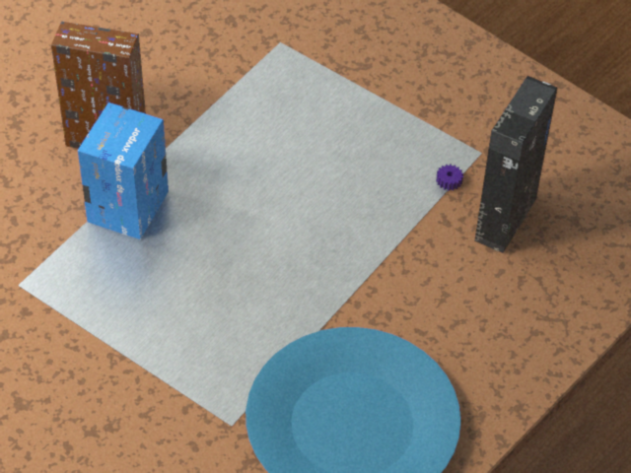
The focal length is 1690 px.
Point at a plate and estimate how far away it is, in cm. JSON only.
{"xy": [352, 406], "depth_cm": 172.0}
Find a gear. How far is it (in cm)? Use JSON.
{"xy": [450, 177], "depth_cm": 190.0}
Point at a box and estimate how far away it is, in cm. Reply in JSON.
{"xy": [515, 163], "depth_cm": 173.5}
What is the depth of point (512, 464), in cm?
256.9
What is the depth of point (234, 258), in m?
1.838
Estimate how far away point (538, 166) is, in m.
1.835
